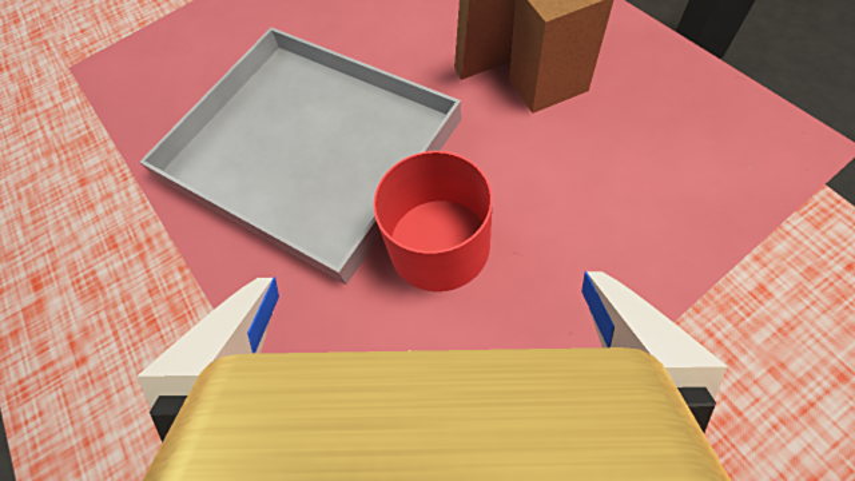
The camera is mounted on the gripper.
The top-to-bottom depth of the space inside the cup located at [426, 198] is 2 inches.
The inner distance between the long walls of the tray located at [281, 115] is 6 inches.
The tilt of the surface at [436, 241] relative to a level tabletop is 0°.
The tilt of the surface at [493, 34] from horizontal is 78°.
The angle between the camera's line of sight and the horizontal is 63°.
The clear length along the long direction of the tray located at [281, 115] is 8 inches.
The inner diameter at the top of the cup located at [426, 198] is 3 inches.
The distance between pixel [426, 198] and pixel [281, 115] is 6 inches.
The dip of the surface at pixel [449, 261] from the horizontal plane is 90°.
